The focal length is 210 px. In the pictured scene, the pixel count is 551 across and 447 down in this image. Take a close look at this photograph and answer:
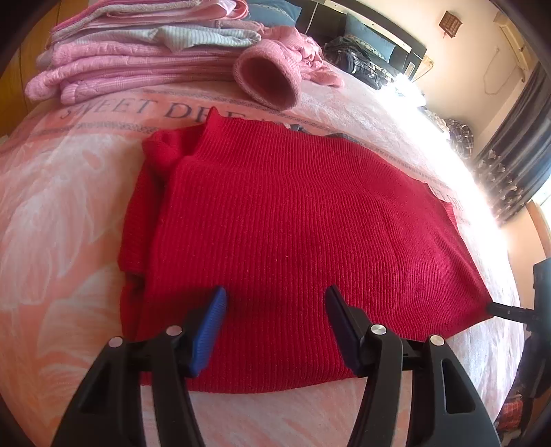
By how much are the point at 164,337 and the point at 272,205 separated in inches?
4.78

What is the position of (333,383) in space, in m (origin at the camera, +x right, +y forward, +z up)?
(0.043, 0.122, -0.110)

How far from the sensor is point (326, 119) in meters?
0.329

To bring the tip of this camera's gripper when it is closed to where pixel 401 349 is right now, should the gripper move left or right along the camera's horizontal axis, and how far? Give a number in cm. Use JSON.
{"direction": "right", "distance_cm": 4.7}

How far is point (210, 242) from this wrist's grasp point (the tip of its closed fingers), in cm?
5.0

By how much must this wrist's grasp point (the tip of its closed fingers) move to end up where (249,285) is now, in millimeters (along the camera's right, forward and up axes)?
(-16, -2, 3)

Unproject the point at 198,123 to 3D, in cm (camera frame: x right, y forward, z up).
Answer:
(-9.3, 22.0, 13.4)

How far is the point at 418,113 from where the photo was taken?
981 millimetres

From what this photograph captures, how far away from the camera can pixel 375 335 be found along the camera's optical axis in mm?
69

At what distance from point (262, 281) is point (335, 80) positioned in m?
0.582

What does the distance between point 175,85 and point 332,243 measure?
0.346m

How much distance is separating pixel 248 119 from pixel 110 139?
0.180 metres

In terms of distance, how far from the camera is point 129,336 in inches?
3.65

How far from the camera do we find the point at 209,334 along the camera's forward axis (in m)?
0.082

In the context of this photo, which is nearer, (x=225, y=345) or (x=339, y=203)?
(x=225, y=345)

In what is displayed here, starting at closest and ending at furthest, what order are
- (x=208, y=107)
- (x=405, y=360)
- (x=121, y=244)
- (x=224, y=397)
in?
1. (x=405, y=360)
2. (x=224, y=397)
3. (x=121, y=244)
4. (x=208, y=107)

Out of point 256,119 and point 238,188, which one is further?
point 256,119

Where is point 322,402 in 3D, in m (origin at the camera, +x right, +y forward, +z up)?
(0.034, 0.112, -0.120)

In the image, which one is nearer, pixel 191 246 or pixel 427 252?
pixel 191 246

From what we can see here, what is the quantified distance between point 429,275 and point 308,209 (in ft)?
0.495

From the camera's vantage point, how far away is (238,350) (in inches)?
4.24

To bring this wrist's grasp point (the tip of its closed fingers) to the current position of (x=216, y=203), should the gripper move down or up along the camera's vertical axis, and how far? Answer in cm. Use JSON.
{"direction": "up", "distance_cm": 5.6}

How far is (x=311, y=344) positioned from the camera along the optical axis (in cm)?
11.8

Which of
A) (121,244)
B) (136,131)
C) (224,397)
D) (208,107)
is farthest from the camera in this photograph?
(208,107)

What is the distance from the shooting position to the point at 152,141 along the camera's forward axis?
0.505 ft

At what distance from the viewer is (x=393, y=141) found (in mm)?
416

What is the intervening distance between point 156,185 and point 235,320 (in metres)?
0.115
